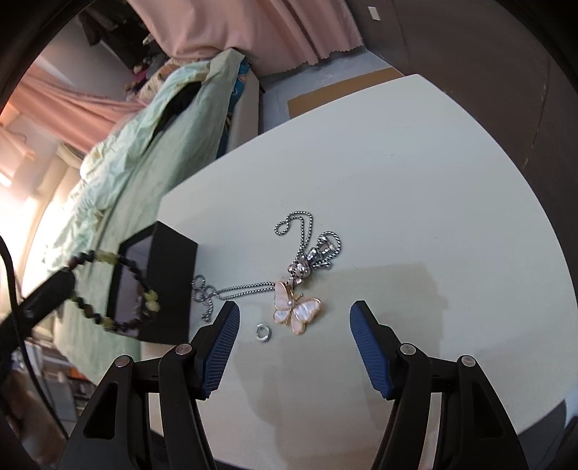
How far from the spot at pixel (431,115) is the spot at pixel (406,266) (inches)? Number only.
6.1
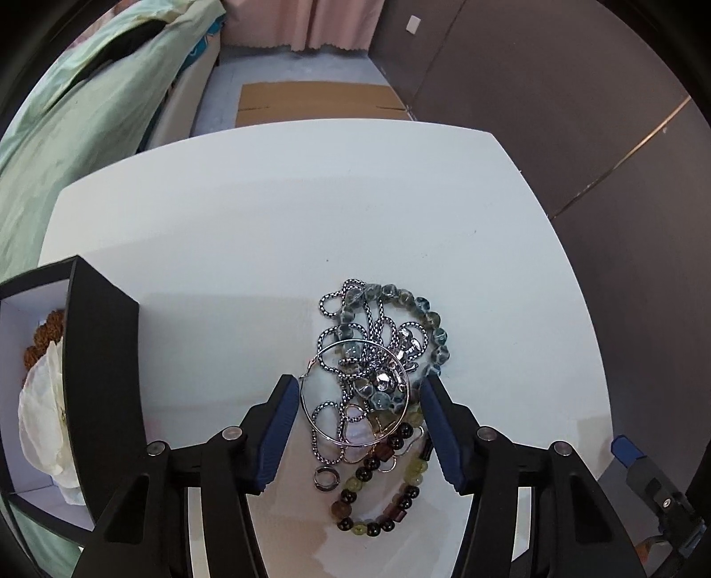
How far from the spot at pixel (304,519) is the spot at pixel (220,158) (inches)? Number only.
8.7
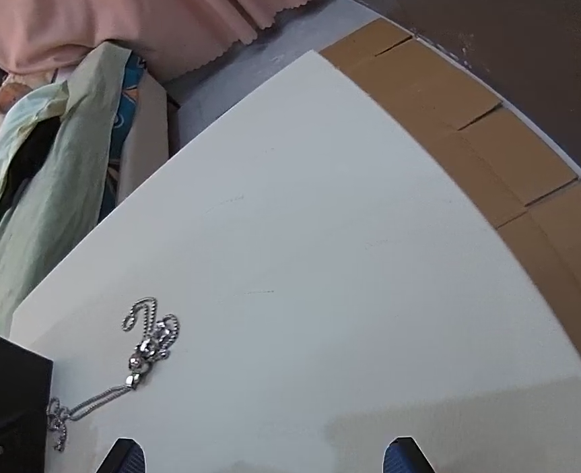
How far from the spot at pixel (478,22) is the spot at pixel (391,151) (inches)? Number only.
26.9
